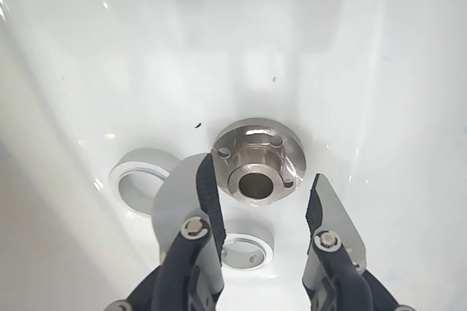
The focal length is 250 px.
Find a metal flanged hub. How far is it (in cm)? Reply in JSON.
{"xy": [259, 170], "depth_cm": 12.4}
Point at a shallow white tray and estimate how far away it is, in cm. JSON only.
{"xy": [70, 36], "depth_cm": 11.1}
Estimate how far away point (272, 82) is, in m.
0.120
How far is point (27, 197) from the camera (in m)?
0.168
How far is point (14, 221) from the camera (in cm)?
15.8
